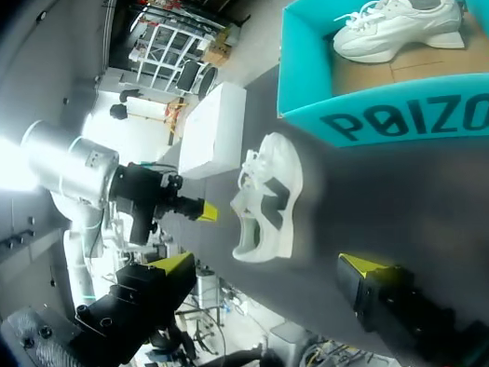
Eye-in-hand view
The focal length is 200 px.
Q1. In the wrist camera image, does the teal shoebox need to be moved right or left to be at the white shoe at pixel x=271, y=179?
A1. left

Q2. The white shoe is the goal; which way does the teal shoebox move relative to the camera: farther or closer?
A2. farther

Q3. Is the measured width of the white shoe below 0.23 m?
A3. yes

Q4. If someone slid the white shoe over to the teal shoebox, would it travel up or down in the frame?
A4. up

